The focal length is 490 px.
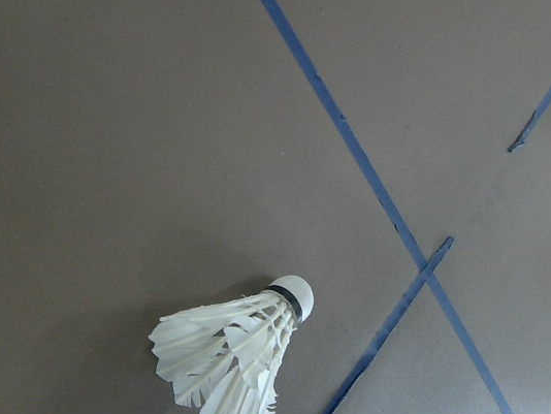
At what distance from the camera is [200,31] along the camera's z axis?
26.4 cm

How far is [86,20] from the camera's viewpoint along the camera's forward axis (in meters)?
0.230

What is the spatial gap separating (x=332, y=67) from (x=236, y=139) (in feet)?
0.295

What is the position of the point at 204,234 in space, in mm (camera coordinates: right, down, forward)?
(-38, 15, 262)

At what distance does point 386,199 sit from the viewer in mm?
344

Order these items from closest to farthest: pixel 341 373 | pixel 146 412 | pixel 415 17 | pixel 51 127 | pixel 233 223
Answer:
pixel 51 127, pixel 146 412, pixel 233 223, pixel 341 373, pixel 415 17

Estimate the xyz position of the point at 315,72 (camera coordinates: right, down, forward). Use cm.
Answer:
(2.5, -8.5, 30.9)

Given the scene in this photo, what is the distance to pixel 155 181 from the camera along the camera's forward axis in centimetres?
24.7

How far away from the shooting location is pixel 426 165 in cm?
37.1

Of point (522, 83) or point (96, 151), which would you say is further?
point (522, 83)

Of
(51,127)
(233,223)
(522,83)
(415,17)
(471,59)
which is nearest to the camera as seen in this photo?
(51,127)

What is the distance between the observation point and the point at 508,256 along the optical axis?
435 millimetres

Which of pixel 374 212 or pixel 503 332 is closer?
pixel 374 212

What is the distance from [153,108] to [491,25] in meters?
0.325

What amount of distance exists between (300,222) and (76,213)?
0.131m

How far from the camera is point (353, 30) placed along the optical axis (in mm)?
329

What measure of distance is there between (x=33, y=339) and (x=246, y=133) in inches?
5.89

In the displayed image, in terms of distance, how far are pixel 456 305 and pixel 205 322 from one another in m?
0.239

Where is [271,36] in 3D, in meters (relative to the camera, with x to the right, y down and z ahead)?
(-0.002, -0.101, 0.290)

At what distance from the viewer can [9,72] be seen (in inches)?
8.30

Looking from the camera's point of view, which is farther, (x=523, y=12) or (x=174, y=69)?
(x=523, y=12)

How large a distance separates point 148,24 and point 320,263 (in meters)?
0.170

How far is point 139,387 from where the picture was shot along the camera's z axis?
240 mm
